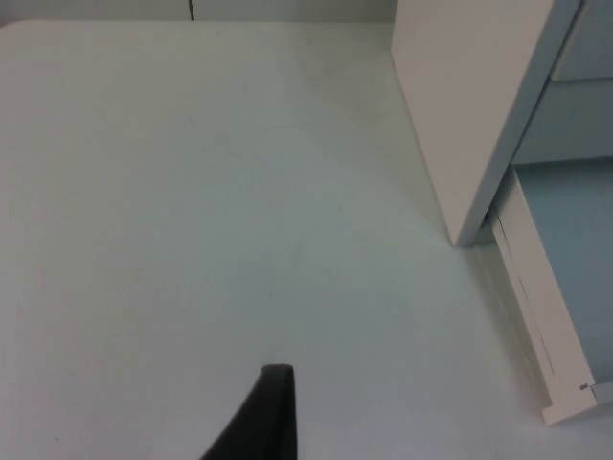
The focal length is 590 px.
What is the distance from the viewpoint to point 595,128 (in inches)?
15.39

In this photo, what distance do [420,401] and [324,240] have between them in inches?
5.94

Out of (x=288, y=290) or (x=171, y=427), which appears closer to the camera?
(x=171, y=427)

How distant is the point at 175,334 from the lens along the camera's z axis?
1.425ft

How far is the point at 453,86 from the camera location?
18.00 inches

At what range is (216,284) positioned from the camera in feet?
1.51

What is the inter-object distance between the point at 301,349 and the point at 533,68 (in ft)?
0.79

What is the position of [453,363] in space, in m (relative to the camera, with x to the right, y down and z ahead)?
(0.104, 0.089, 0.429)

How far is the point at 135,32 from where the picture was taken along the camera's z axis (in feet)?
2.09

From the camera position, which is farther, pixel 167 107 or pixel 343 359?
pixel 167 107

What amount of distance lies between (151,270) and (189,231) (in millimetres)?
46

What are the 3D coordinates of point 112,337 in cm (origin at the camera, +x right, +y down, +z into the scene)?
(-14.4, 7.1, 43.1)

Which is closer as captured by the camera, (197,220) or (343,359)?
(343,359)

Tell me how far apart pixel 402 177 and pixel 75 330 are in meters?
0.30

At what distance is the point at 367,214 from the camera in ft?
1.66

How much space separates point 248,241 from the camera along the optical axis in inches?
19.09

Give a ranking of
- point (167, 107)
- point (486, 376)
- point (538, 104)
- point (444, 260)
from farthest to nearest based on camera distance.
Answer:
point (167, 107)
point (444, 260)
point (486, 376)
point (538, 104)

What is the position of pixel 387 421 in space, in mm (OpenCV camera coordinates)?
(53, 123, 402)

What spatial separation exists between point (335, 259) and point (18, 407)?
25.1cm

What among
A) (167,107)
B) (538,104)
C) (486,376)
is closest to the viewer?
(538,104)

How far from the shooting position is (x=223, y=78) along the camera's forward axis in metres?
0.60

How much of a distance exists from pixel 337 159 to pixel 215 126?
0.12 metres

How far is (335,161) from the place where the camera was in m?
0.54
